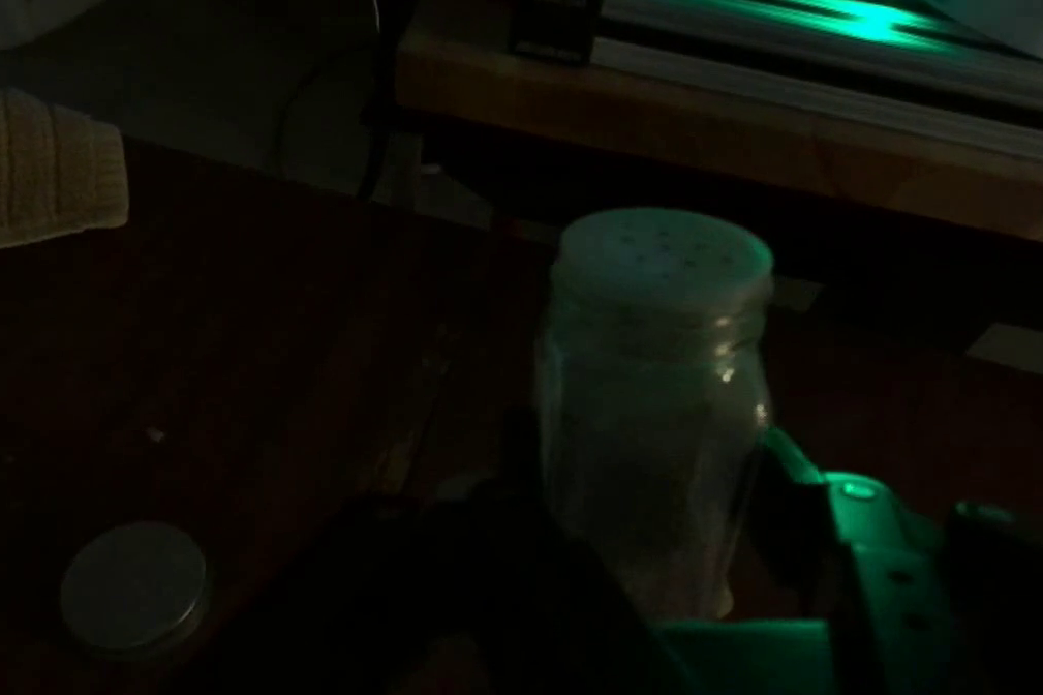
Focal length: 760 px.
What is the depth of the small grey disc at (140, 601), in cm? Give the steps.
True span ≈ 4.5 cm
Opposite edges: (102, 533), (168, 650)
Span in pixels = √((168 - 102)² + (650 - 533)²) = 134 px
Distance from the camera = focal length · true span / span in pixels = 760 · 4.5 / 134 = 25.5 cm
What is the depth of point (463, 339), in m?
0.34
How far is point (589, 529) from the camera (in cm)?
14.5
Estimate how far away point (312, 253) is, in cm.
36.0
